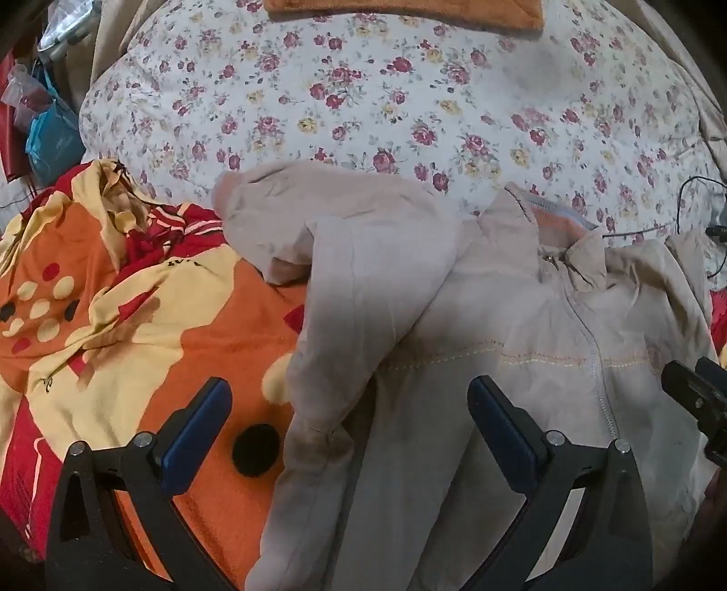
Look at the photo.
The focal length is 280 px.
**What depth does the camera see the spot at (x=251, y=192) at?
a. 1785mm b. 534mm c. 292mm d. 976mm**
c.

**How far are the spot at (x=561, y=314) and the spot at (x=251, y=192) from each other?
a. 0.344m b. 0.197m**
a.

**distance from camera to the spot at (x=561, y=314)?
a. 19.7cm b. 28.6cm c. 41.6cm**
a.

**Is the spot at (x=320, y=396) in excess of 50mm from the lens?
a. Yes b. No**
a.

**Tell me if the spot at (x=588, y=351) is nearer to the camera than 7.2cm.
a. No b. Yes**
a.

